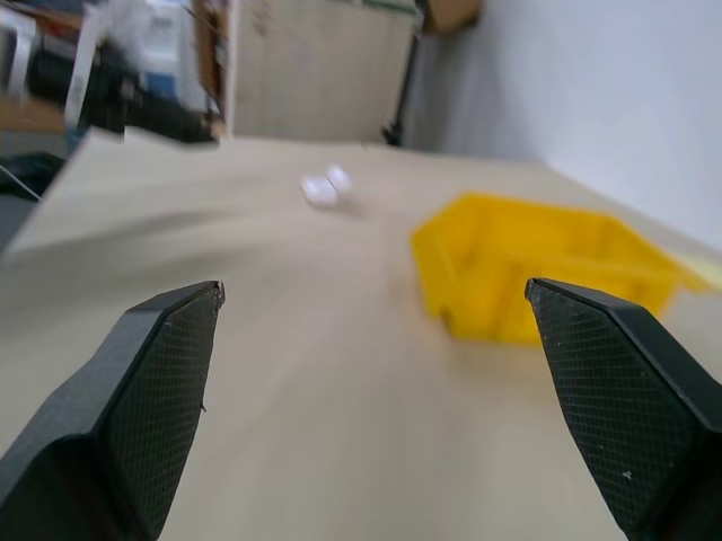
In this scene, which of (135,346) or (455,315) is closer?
(135,346)

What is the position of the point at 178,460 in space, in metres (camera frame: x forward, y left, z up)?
(0.075, 0.030, -0.032)

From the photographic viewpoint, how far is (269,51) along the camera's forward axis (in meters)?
0.910

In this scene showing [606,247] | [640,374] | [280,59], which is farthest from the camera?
[280,59]

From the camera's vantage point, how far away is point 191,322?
83 mm

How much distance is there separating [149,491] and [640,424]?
0.073 meters

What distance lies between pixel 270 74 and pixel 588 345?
978 mm

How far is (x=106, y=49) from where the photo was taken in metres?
0.327

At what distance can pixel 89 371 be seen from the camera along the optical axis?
0.063 meters

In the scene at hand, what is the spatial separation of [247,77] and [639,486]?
0.999 m

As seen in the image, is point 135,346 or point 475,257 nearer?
point 135,346

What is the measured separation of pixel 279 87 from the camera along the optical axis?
0.950 metres

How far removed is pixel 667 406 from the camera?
0.060 metres

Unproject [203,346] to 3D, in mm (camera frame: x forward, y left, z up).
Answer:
(89, 30, -16)

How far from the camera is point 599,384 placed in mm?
74

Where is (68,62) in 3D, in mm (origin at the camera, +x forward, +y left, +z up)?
(309, 201, 146)

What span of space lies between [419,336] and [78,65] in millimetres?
309

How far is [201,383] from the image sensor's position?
0.287 feet

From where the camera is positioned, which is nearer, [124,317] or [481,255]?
[124,317]

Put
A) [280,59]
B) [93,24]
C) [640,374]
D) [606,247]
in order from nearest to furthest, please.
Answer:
1. [640,374]
2. [93,24]
3. [606,247]
4. [280,59]

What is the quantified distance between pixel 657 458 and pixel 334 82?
3.341ft

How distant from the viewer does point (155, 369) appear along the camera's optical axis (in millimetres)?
67
